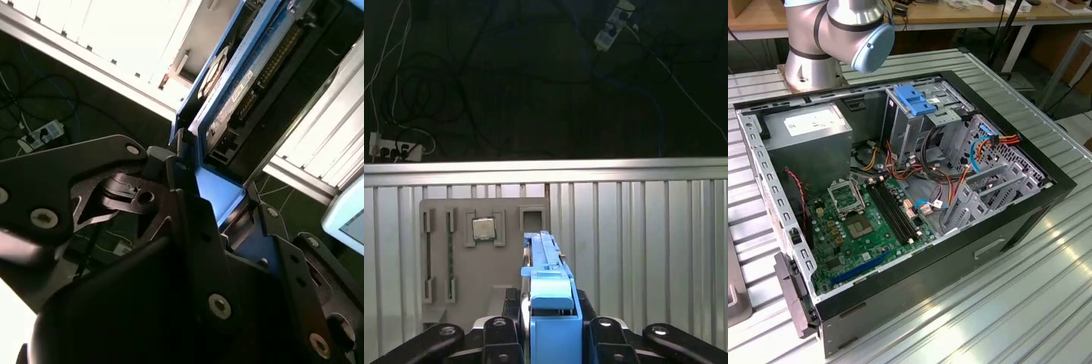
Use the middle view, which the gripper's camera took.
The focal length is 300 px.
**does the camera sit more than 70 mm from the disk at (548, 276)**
yes

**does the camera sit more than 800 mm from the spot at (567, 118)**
yes

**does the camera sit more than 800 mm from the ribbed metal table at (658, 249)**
no

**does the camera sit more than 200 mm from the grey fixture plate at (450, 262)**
yes

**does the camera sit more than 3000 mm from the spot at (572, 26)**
no

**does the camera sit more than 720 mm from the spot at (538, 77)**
yes

